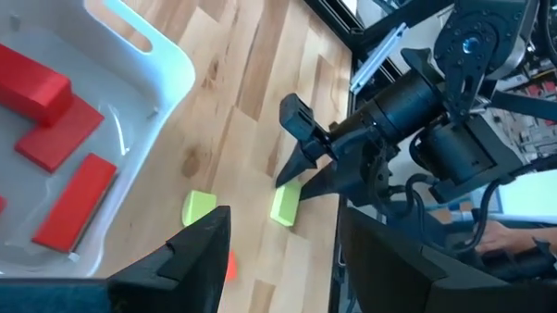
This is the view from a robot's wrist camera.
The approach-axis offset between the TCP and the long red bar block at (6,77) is 115mm.
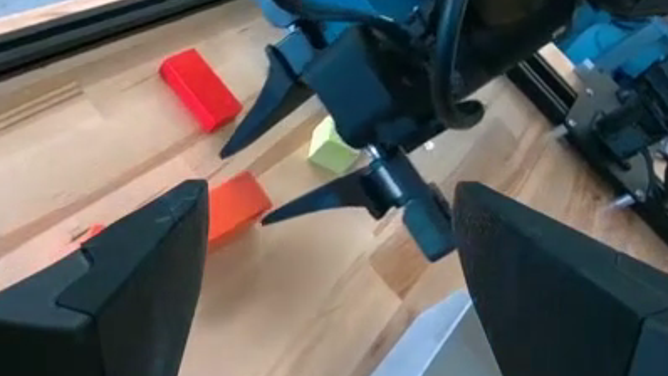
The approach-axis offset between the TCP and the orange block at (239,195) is 206mm.
